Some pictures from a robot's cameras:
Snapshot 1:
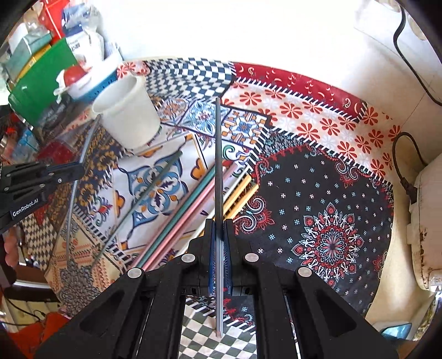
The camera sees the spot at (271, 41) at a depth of 199 millimetres.
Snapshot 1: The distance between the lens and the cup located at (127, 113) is 193 millimetres.
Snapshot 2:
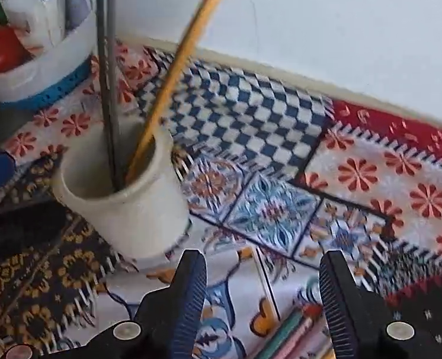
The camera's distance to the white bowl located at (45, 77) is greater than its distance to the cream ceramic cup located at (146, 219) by 125 millimetres.
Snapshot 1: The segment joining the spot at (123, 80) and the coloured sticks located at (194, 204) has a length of 222 millimetres.
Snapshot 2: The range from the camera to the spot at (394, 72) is 291 millimetres.
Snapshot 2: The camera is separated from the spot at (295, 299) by 274 millimetres.
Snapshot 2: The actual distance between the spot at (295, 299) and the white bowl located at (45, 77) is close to 369 millimetres.
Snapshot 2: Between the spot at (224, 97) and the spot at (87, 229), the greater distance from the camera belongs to the spot at (224, 97).
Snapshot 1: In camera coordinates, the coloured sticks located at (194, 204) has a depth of 204 millimetres.
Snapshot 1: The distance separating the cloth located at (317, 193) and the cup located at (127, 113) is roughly 272 millimetres.
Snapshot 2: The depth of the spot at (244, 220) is 324 millimetres.
